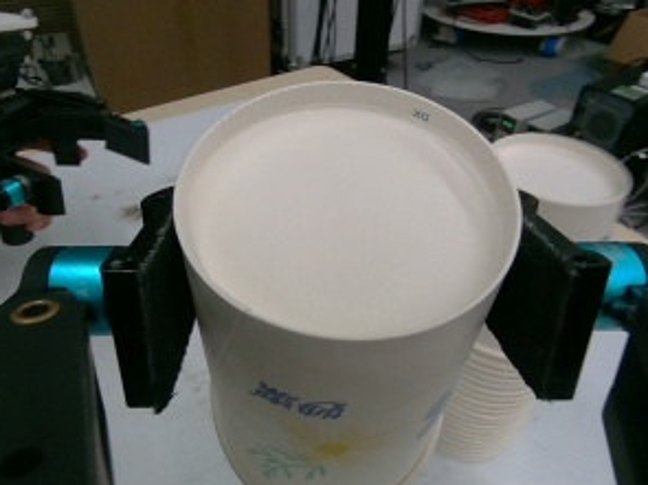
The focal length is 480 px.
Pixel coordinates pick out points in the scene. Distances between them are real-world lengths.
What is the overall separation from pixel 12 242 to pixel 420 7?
109.93 inches

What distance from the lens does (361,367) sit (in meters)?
0.072

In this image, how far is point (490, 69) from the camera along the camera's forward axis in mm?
2576

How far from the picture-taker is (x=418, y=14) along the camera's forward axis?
8.834ft

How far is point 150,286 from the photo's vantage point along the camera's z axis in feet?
0.244

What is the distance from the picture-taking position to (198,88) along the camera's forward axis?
1.983 metres

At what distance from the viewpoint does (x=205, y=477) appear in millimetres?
268

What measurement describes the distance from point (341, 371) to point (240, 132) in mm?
49

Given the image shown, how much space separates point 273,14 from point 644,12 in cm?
171.3

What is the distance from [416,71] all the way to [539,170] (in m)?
2.521

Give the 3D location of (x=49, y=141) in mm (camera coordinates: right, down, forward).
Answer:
(-197, -73, 331)

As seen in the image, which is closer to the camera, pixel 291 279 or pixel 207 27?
pixel 291 279

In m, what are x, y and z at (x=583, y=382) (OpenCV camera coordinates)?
(0.172, 0.094, 0.327)

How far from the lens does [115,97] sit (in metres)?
1.849

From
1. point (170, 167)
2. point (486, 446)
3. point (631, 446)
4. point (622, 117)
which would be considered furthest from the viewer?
point (622, 117)

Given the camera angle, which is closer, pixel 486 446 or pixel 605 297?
pixel 605 297

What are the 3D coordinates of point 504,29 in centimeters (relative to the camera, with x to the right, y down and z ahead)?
(98.2, -116.8, 266.4)

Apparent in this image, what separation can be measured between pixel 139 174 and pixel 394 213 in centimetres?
47.4

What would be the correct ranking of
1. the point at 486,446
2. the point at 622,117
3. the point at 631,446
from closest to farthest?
the point at 631,446 → the point at 486,446 → the point at 622,117

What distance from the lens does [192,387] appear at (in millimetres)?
312

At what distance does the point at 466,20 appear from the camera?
8.927 ft

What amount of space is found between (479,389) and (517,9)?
9.988 feet
